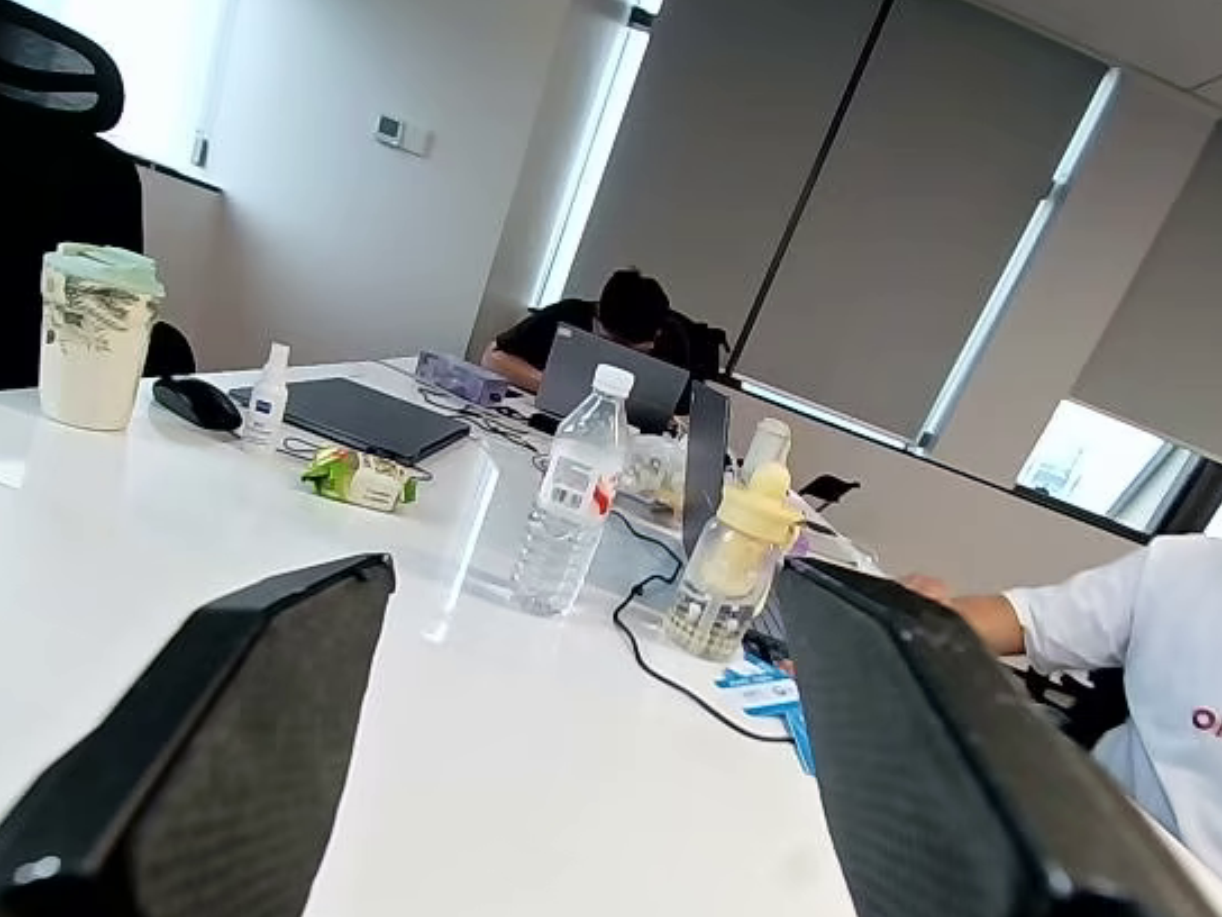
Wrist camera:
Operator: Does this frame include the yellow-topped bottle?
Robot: yes
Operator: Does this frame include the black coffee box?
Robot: no
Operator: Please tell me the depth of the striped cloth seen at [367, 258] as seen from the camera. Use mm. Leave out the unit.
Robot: not in the image
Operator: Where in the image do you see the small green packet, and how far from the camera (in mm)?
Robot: [356, 479], 714 mm
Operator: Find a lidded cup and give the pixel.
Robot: [95, 338]
